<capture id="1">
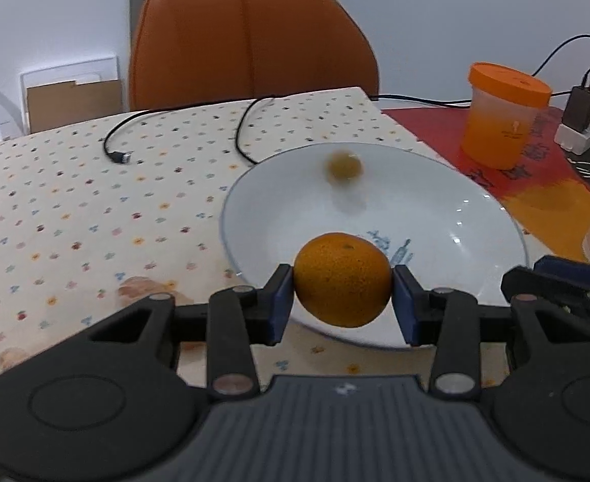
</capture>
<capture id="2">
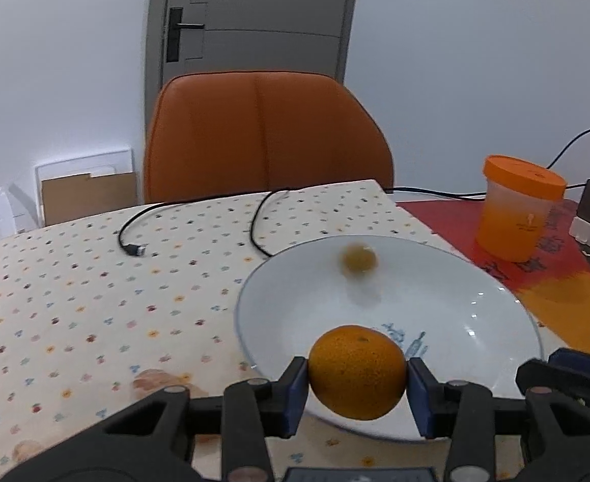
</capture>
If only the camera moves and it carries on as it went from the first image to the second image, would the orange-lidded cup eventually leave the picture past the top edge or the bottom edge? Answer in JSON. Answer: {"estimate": "the bottom edge"}
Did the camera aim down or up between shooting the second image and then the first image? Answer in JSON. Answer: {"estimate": "down"}
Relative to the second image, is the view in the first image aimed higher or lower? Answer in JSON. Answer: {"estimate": "lower"}
